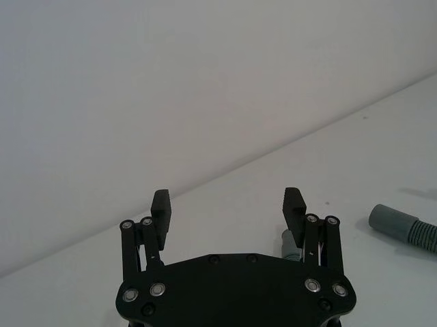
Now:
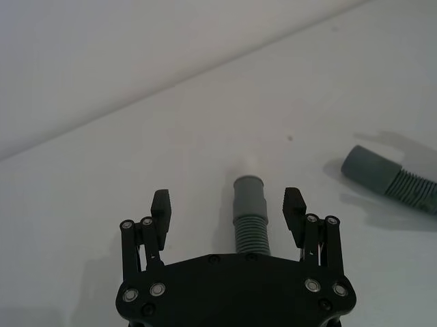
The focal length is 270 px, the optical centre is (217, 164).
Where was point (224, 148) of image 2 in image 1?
[273, 211]
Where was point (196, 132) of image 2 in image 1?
[251, 201]
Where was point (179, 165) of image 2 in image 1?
[240, 225]
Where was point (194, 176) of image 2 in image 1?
[251, 232]
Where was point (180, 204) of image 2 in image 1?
[241, 252]
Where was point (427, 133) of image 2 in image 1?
out of view
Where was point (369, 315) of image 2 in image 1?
out of view
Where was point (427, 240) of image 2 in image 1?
out of view
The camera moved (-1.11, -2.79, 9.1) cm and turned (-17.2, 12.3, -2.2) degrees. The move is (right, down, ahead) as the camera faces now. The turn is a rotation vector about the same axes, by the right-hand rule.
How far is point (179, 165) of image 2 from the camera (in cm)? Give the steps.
In image 1: (240, 225)
Lens distortion: small
With the camera's turn undone = (240, 225) rotated by (17.2, -12.3, 2.2) degrees = (181, 142)
Disparity in y = 142 - 165 = -23 px
Pixels from centre = 142 - 164 = -22 px
Depth = (focal length * move down - pixels from centre * move ahead) / disparity = (270 * (-2.79) - (-22) * 9.1) / (-23) = (-753.3 - (-200.2)) / (-23) = -553.1 / (-23) = 24.0 cm
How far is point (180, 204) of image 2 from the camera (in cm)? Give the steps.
In image 1: (241, 252)
Lens distortion: small
With the camera's turn undone = (241, 252) rotated by (17.2, -12.3, 2.2) degrees = (181, 168)
Disparity in y = 168 - 204 = -36 px
Pixels from centre = 168 - 164 = 4 px
Depth = (focal length * move down - pixels from centre * move ahead) / disparity = (270 * (-2.79) - 4 * 9.1) / (-36) = (-753.3 - 36.4) / (-36) = -789.7 / (-36) = 21.9 cm
